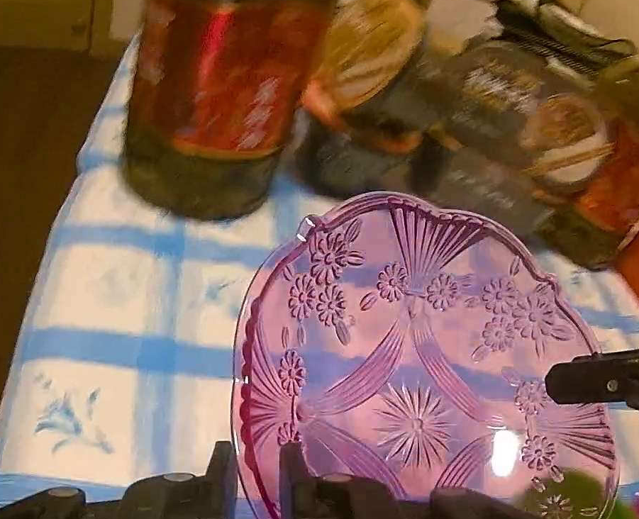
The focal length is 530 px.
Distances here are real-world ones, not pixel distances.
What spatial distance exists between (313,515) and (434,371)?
147 millimetres

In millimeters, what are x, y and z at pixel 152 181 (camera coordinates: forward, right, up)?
(457, -149, 73)

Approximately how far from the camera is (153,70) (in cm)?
40.2

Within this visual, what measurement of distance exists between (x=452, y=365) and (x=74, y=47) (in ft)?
6.028

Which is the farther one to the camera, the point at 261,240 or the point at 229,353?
the point at 261,240

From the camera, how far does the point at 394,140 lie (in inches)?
21.01

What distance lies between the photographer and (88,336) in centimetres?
35.1

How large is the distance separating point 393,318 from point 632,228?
2.121 ft

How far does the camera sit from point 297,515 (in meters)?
0.091

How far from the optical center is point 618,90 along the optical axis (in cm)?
56.0

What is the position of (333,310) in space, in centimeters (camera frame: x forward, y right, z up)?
(21.3, 0.6, -2.0)

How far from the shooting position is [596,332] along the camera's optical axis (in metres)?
0.575

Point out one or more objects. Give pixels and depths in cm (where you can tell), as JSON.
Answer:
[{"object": "red label", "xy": [226, 68], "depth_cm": 39.3}, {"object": "blue-checked tablecloth", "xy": [134, 316], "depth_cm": 37.7}, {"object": "clear pink plate", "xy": [418, 366]}]

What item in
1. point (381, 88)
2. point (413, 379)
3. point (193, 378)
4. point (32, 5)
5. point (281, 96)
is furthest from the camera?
point (32, 5)

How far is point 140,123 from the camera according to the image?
43.6 centimetres

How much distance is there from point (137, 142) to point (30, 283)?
650mm

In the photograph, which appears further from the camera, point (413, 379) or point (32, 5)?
point (32, 5)

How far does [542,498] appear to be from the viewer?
0.651 feet
